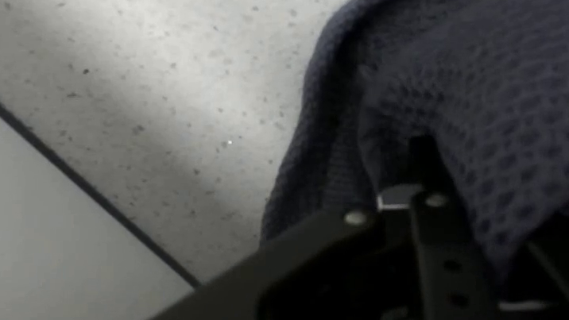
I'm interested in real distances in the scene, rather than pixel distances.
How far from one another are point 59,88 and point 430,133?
15.6 cm

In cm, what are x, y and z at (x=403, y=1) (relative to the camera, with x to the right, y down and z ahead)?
(3.5, -4.7, 16.8)

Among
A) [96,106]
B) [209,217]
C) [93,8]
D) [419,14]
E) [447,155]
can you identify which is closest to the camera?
[447,155]

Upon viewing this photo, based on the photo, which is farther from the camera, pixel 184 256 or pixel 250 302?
pixel 184 256

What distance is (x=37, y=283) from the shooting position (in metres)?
0.235

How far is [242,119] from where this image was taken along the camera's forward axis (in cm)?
21.9

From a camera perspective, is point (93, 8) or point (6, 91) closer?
point (93, 8)

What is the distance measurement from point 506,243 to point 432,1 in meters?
0.083

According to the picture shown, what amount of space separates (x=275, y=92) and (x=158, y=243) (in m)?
0.107

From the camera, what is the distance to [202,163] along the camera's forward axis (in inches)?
9.38

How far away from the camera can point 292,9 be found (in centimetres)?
18.6

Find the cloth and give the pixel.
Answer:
(560, 48)

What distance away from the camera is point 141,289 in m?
0.266

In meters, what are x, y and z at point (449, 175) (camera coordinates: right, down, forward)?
(0.037, 0.004, 0.127)

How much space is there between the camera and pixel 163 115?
22.9 cm

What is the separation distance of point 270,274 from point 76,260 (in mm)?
169

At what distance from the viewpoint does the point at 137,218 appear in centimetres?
26.9

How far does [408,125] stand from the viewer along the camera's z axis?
0.486 feet
